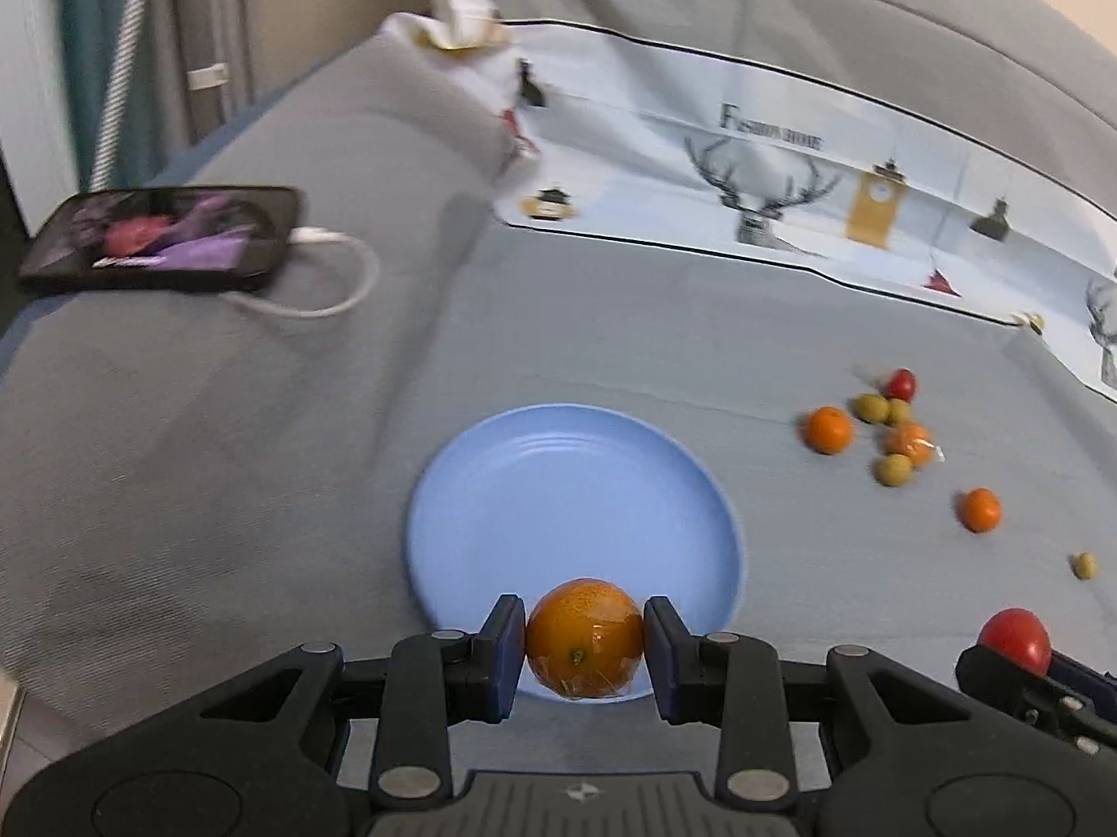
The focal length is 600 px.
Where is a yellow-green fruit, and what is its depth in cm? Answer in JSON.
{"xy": [894, 471], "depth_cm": 43.6}
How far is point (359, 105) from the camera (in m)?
0.33
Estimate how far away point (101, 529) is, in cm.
16.5
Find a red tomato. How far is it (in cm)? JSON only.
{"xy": [1014, 633], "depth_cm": 16.5}
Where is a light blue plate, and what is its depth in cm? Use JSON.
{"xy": [540, 496], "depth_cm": 37.3}
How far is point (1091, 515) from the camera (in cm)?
46.8
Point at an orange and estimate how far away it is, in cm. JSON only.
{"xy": [584, 633], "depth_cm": 13.4}
